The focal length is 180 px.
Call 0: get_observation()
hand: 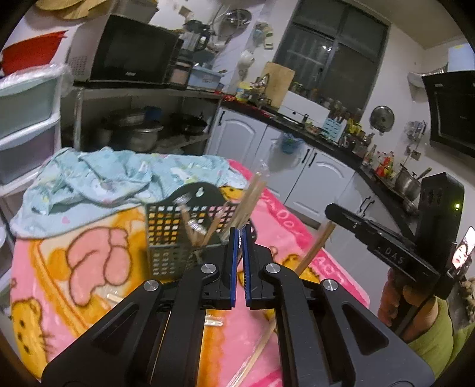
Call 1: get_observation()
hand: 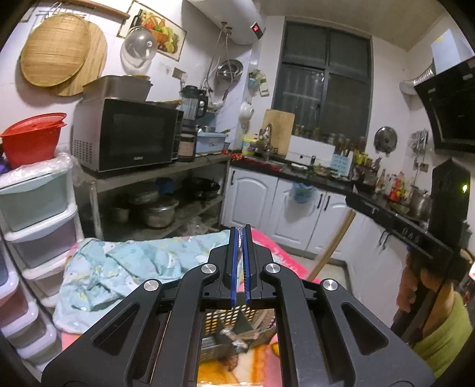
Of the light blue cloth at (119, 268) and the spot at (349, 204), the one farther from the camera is the light blue cloth at (119, 268).
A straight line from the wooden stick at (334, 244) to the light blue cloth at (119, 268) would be 52cm long.
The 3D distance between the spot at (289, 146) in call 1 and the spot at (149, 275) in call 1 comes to 181cm.
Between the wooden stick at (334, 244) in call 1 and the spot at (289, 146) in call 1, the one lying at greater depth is the spot at (289, 146) in call 1.
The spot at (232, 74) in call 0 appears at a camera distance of 151cm.
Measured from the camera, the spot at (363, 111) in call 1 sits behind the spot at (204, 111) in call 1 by 54cm.
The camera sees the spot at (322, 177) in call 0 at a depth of 139cm.
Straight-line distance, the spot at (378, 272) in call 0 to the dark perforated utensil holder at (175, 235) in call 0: 86cm.
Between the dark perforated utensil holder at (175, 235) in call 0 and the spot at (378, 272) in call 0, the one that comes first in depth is the dark perforated utensil holder at (175, 235) in call 0.
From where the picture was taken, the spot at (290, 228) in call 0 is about 54cm away.
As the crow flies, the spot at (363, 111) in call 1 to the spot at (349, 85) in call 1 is 35cm.
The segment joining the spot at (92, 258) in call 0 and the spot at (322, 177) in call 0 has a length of 152cm.
